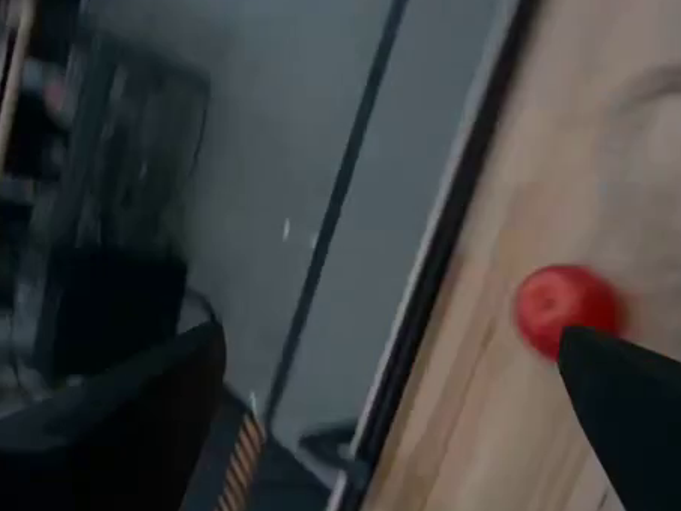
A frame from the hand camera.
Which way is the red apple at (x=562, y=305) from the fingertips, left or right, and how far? Right 5.5 inches
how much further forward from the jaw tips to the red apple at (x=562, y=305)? 9.0 inches
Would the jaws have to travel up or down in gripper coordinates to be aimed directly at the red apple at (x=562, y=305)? Down
